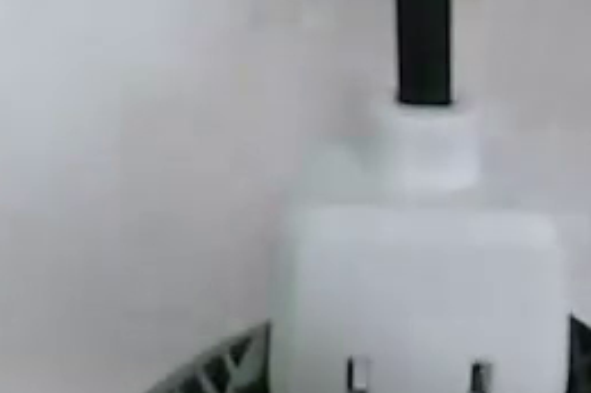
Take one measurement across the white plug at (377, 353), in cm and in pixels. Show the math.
True size ≈ 3.0 cm
Opposite edges: (271, 350), (566, 361)
Size in pixels = √((566 - 271)² + (361 - 350)²) = 295 px
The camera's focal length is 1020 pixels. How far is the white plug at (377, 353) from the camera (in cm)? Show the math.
Depth = focal length · true size / size in pixels = 1020 · 3.0 / 295 = 10.4 cm
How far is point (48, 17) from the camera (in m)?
0.124
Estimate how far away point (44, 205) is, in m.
0.135
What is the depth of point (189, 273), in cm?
14.0
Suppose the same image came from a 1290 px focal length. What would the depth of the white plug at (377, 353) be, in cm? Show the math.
Depth = focal length · true size / size in pixels = 1290 · 3.0 / 295 = 13.1 cm
